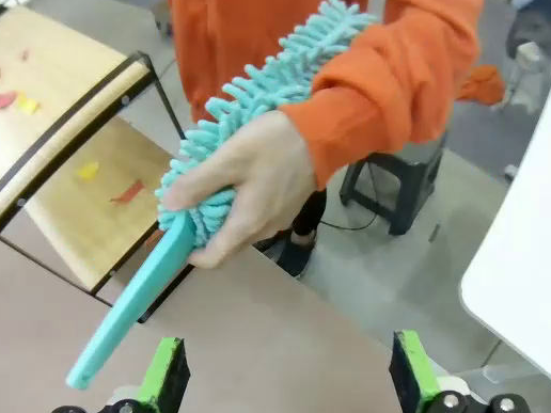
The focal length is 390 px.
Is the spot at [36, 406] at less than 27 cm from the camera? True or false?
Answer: false
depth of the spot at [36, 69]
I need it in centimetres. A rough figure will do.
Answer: 36 cm
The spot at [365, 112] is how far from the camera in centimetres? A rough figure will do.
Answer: 27 cm
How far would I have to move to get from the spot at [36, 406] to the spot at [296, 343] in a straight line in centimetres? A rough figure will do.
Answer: 46 cm
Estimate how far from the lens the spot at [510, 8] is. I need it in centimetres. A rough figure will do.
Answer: 228 cm
